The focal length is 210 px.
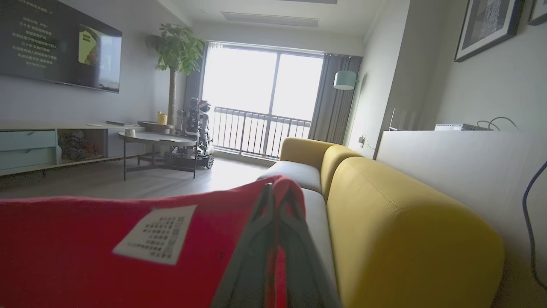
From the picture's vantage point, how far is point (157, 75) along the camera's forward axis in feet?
9.164

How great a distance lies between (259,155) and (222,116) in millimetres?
938

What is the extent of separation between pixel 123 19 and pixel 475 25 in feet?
9.922

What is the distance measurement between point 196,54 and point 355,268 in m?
2.830

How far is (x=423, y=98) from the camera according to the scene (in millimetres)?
1540

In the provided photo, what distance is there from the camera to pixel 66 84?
5.835 feet

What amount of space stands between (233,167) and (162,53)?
1706 mm

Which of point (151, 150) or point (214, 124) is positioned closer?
point (151, 150)

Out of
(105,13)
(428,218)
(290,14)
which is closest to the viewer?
(428,218)

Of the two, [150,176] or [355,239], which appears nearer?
[355,239]

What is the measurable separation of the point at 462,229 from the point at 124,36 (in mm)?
3063

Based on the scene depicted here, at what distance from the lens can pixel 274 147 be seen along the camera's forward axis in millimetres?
3580

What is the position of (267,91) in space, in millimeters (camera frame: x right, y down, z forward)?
(-108, -1014, 3474)

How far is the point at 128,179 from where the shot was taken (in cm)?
204.3

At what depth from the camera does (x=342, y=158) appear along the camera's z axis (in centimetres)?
157.1

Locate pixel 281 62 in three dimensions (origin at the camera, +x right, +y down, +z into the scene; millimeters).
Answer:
(120, -1451, 3372)

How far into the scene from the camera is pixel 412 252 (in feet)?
1.545

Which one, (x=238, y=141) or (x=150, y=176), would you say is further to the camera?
(x=238, y=141)

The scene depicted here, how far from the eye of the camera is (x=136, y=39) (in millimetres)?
2364

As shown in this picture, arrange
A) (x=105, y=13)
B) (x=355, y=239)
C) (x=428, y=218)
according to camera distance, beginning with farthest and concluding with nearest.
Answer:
1. (x=105, y=13)
2. (x=355, y=239)
3. (x=428, y=218)

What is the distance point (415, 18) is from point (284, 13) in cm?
163.1

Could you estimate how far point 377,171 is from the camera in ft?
2.876

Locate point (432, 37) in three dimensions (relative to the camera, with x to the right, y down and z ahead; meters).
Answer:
(1.162, -0.849, 1.506)
